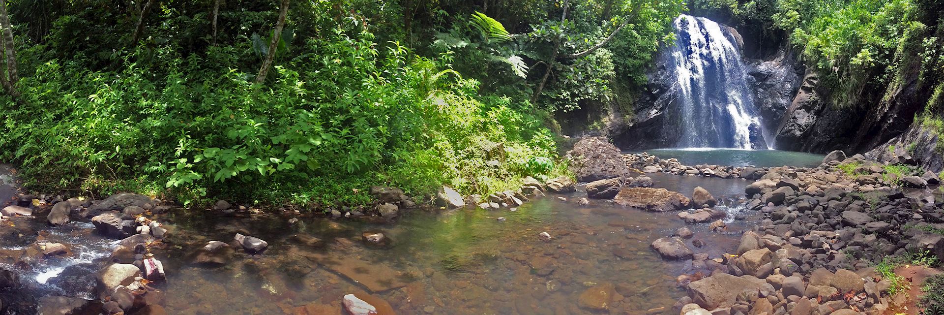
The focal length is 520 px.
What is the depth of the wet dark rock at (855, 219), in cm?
650.8
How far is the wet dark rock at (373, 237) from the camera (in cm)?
604.5
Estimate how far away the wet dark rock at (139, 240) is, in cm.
527.7
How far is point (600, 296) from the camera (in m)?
4.762
